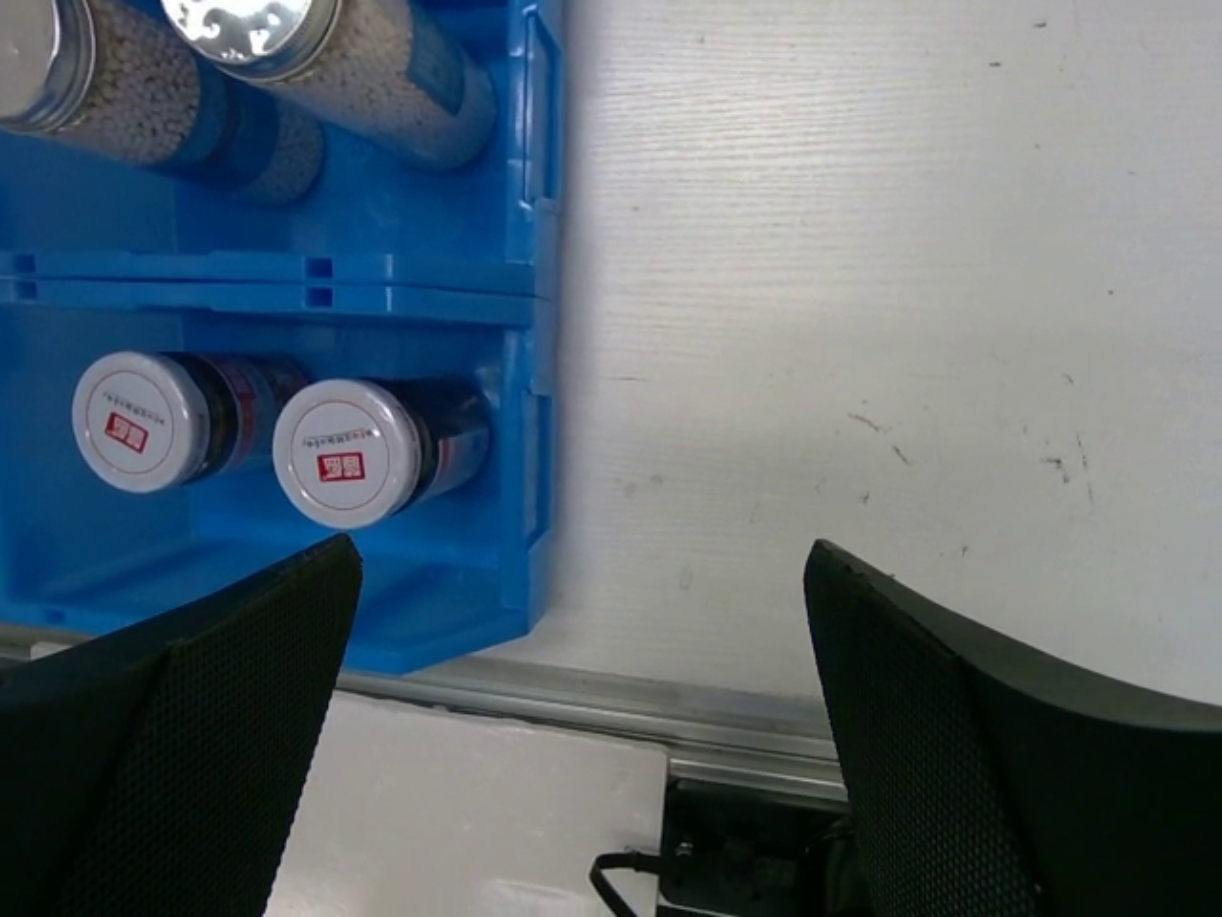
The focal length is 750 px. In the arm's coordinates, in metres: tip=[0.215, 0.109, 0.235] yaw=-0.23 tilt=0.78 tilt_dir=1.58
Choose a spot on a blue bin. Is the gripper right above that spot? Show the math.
Blue bin: at (401, 276)
Where the gripper would land: (701, 445)
Error right in the picture ~ -0.098 m
Error up in the picture ~ 0.068 m
Picture right, in the arm's axes = (cos(yaw), sin(yaw)) = (cos(-0.23), sin(-0.23)) = (0.974, -0.228)
Picture up, in the arm's axes = (-sin(yaw), cos(yaw)) = (0.228, 0.974)
Move = error right * picture right + error up * picture up = -0.098 * (0.974, -0.228) + 0.068 * (0.228, 0.974) = (-0.080, 0.089) m
New position = tip + move = (0.215, 0.109) + (-0.080, 0.089) = (0.135, 0.198) m
Distance to move = sqrt((-0.080)**2 + 0.089**2) = 0.120 m
Lined up (within 0.02 m)? 0.120 >= 0.02, so no
